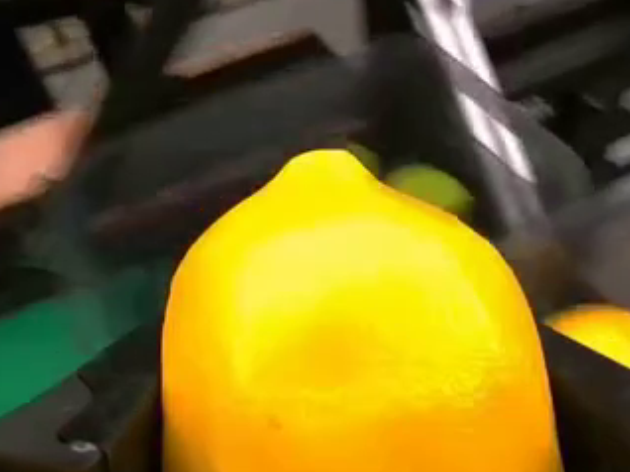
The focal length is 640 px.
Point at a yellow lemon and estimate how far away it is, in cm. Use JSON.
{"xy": [341, 342], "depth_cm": 7.8}
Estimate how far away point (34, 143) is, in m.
0.446
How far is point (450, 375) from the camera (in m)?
0.078
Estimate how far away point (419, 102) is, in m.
0.333
